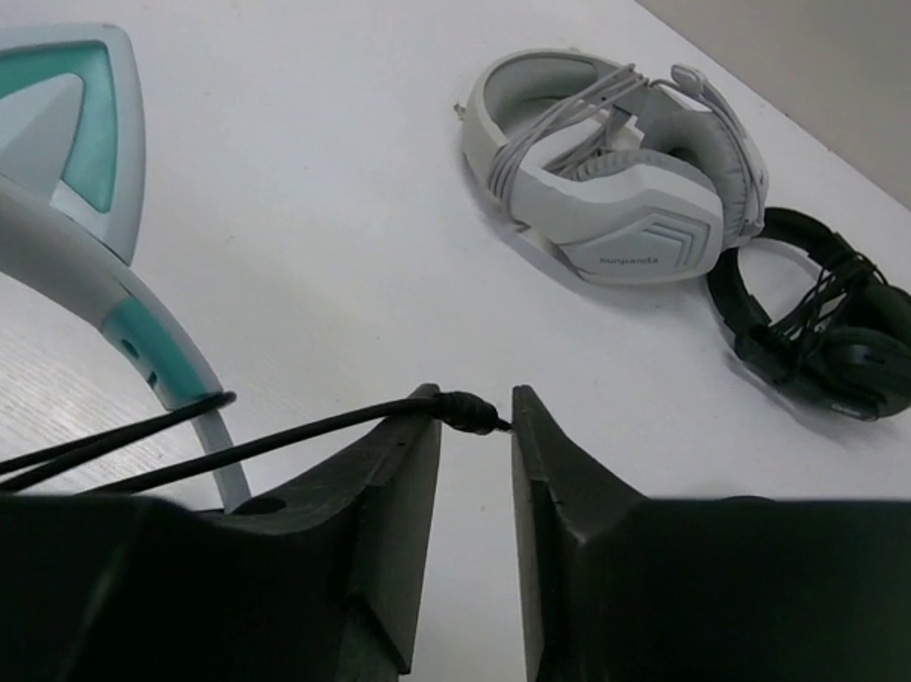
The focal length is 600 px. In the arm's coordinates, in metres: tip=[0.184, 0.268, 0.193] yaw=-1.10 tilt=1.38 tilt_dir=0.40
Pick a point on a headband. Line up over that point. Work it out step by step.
Headband: pixel (106, 304)
Spot straight below the gripper: (367, 521)
Offset right in the image ≈ -0.077 m
Offset up in the image ≈ -0.001 m
Image right, in the arm's axes = (cos(yaw), sin(yaw)) = (cos(-1.10), sin(-1.10)) = (0.454, -0.891)
Image up, in the arm's axes = (-sin(yaw), cos(yaw)) = (0.891, 0.454)
Move = offset right × image right + offset up × image up = -0.077 × (0.454, -0.891) + (-0.001) × (0.891, 0.454) = (-0.036, 0.068) m
Target = tip + move = (0.184, 0.268) + (-0.036, 0.068) = (0.148, 0.336) m
Length of the move = √((-0.036)² + 0.068²) = 0.077 m
Already lined up (within 0.02 m)? 0.077 ≥ 0.02, so no
